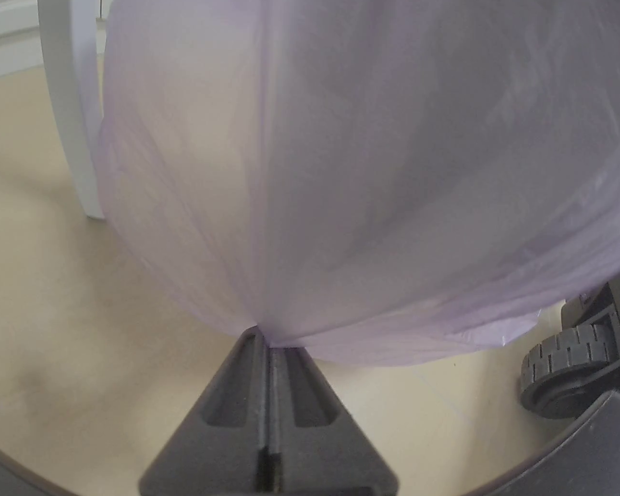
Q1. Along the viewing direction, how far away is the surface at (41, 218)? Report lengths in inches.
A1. 5.5 inches

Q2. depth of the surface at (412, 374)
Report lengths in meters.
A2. 0.225 meters

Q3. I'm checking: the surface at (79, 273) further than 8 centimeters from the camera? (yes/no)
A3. Yes

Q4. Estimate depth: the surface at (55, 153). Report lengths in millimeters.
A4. 174 millimeters

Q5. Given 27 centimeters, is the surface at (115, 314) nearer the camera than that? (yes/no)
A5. Yes

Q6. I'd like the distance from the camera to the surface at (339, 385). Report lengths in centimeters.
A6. 19.3 centimeters

